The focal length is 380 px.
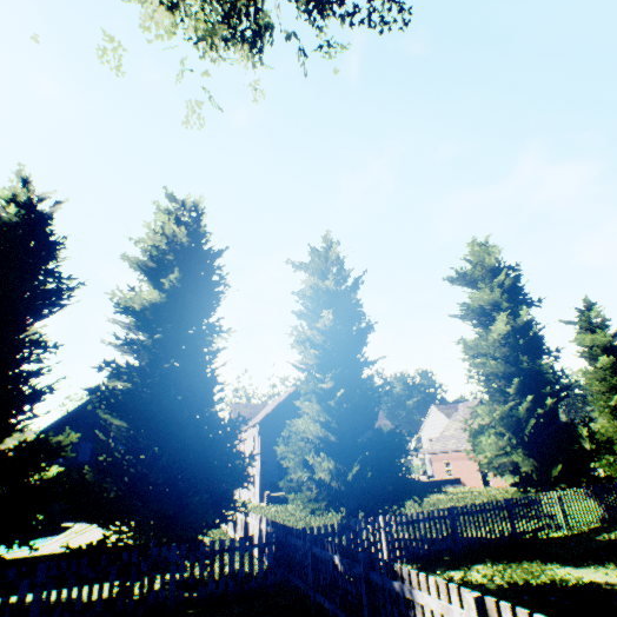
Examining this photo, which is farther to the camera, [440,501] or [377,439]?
[440,501]

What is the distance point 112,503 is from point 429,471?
6606 cm

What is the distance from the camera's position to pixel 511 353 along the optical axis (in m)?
17.4

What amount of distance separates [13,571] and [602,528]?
1742 centimetres

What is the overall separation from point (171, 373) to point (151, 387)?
633 mm

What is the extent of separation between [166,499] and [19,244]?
8622mm

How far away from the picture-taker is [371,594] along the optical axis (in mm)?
5658

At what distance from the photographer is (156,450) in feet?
35.2

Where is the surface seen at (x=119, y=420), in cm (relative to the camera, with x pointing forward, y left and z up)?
(1079, 539, -322)

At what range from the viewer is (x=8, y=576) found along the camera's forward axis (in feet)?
24.0

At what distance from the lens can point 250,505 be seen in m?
32.4

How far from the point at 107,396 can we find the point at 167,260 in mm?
4773

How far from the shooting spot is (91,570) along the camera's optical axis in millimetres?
7793

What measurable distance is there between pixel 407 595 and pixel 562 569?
24.2 ft

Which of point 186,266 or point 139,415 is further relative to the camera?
point 186,266

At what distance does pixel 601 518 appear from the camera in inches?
545

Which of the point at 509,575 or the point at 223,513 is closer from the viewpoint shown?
the point at 509,575

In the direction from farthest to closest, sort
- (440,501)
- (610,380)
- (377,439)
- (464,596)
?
1. (440,501)
2. (610,380)
3. (377,439)
4. (464,596)

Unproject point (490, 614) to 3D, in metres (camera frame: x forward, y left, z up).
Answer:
(3.61, -1.75, -2.94)

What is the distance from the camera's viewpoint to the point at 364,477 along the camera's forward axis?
39.9 ft

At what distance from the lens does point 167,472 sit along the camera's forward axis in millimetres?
10260

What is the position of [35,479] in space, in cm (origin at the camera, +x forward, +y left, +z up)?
(1048, 754, -475)

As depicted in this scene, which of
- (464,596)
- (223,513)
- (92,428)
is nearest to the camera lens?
(464,596)
